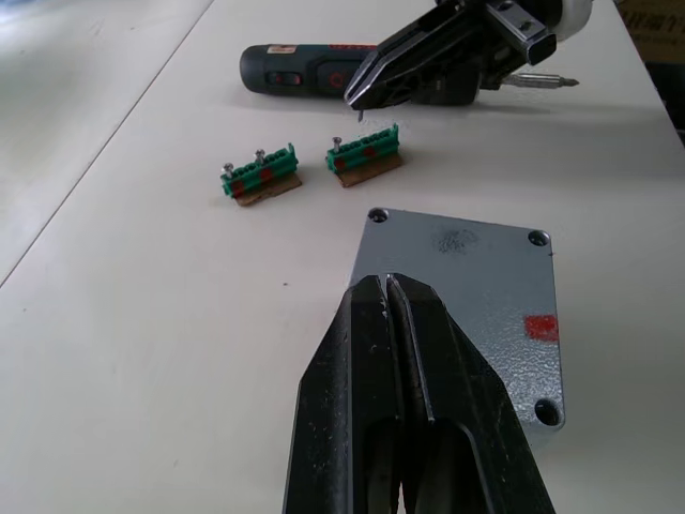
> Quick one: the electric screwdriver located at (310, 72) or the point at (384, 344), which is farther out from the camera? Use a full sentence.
Comparing the point at (384, 344) with the electric screwdriver located at (310, 72), the object at greater depth is the electric screwdriver located at (310, 72).
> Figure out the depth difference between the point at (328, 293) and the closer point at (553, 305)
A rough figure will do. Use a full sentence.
Taking the point at (553, 305) as the reference, the point at (328, 293) is farther away by 0.07 metres.
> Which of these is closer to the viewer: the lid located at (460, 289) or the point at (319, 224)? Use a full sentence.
Looking at the lid located at (460, 289) and the point at (319, 224), the camera sits closer to the lid located at (460, 289).
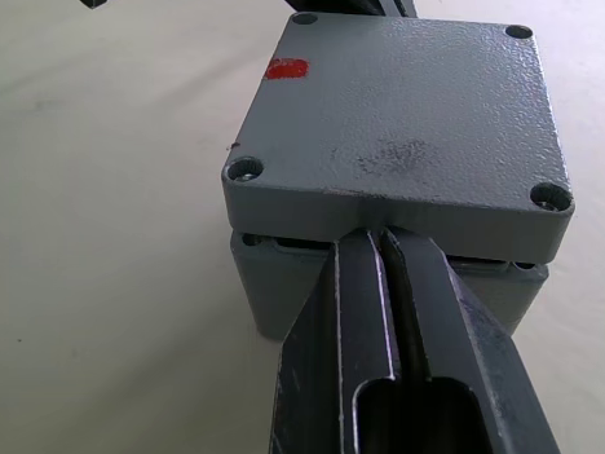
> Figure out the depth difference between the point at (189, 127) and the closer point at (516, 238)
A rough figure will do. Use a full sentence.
Taking the point at (516, 238) as the reference, the point at (189, 127) is farther away by 0.11 metres.
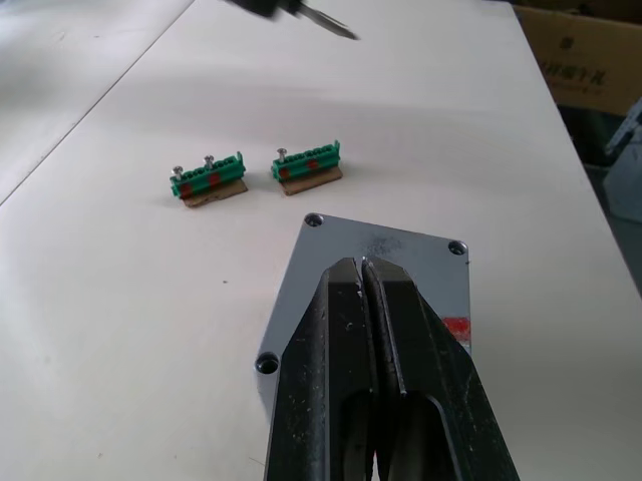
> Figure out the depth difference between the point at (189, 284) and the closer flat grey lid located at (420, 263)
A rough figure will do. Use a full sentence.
Taking the flat grey lid located at (420, 263) as the reference, the point at (189, 284) is farther away by 0.05 metres.
